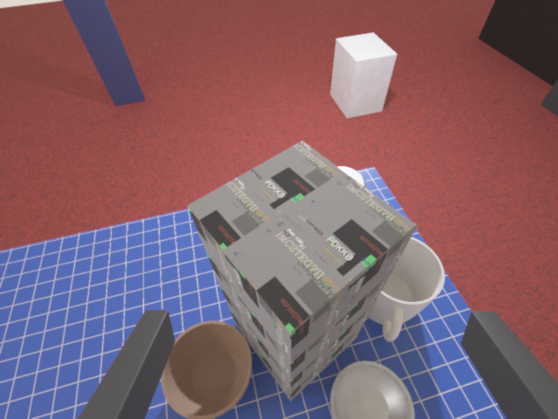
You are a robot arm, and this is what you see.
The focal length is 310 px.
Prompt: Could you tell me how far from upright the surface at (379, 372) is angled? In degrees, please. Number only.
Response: 35

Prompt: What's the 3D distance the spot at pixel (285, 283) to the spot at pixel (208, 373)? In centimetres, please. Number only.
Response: 27.1

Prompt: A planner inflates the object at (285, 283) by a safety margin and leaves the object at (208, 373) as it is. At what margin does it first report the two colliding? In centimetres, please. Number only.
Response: 0.4

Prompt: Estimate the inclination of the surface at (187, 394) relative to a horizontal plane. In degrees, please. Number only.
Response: 54

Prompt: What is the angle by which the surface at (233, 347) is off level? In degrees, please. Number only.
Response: 56

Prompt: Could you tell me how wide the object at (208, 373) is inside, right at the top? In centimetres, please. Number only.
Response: 9.4

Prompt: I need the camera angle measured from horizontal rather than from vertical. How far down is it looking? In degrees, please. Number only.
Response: 51

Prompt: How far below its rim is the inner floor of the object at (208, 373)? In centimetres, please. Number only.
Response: 4.5

